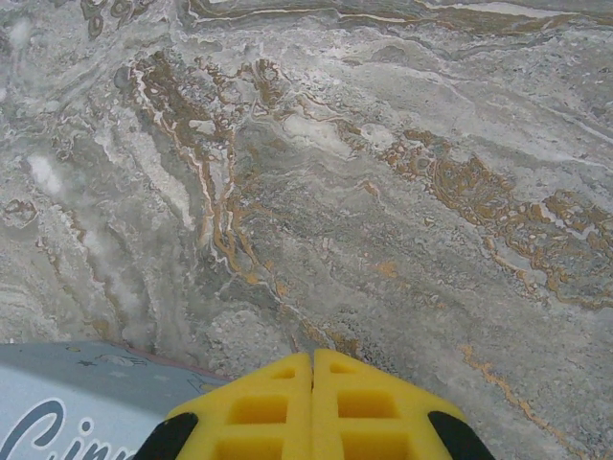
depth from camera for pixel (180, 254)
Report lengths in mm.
186 mm
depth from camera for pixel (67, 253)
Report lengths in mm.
197 mm
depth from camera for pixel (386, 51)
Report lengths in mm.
195 mm
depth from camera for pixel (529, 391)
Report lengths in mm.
145 mm
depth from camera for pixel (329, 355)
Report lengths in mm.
89 mm
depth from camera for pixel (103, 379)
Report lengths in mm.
111 mm
